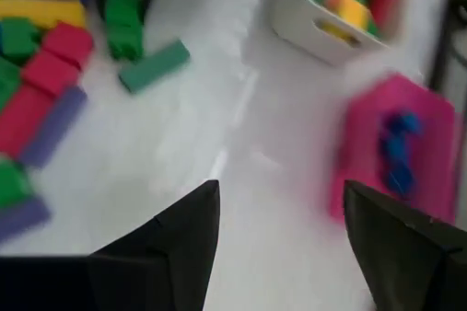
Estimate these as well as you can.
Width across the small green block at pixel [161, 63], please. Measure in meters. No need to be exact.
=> 0.02
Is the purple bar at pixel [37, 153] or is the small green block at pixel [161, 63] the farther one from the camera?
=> small green block
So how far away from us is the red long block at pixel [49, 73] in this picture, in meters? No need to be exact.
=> 0.25
